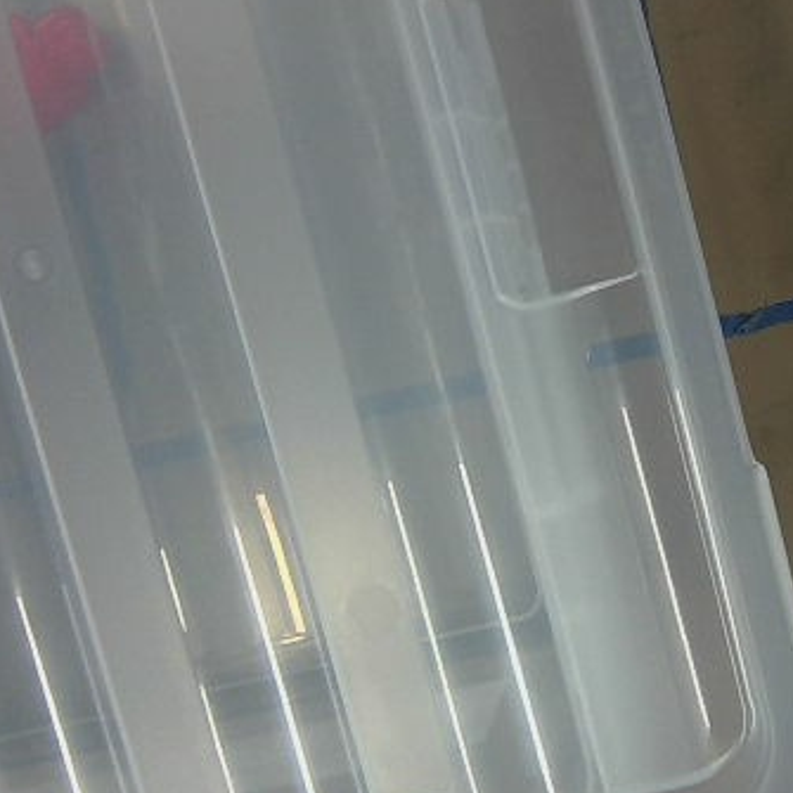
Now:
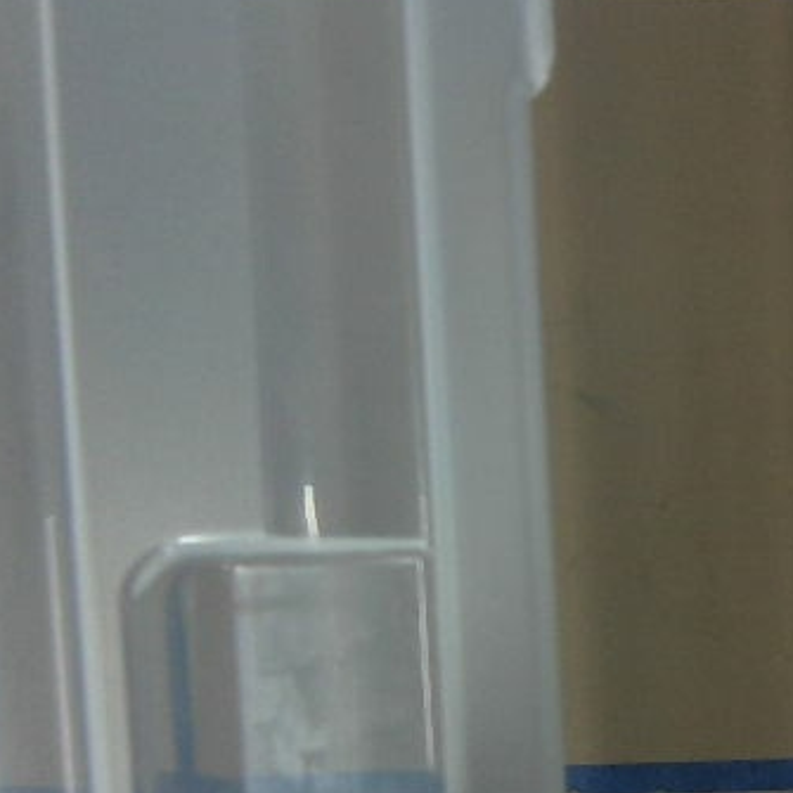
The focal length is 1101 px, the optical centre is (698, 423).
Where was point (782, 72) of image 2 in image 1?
out of view
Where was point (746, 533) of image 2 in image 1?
out of view
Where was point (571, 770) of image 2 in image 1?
out of view
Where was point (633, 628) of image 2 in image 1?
out of view
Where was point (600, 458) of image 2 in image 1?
out of view
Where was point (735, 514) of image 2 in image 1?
out of view
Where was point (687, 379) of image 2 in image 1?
out of view
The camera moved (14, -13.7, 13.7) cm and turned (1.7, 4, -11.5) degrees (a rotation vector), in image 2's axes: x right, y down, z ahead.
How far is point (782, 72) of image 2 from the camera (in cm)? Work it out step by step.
Same point in image 1: out of view, so can't triangulate
Depth by eye ≈ 32.5 cm
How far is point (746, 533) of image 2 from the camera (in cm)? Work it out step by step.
Same point in image 1: out of view, so can't triangulate
Depth by eye ≈ 33.3 cm
